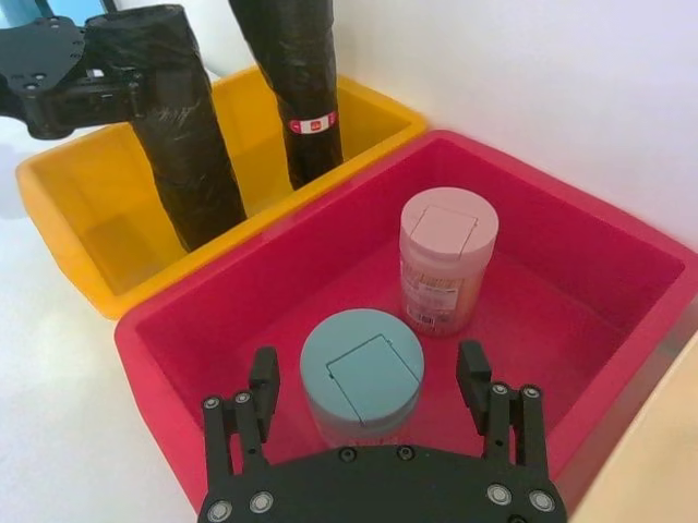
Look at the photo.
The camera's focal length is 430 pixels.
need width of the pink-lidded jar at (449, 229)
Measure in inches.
1.7
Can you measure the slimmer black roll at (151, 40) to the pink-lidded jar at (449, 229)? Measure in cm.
17.2
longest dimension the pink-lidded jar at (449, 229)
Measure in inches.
3.4
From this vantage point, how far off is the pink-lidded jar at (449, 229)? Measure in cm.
21.4
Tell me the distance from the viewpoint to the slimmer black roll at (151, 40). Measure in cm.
20.4
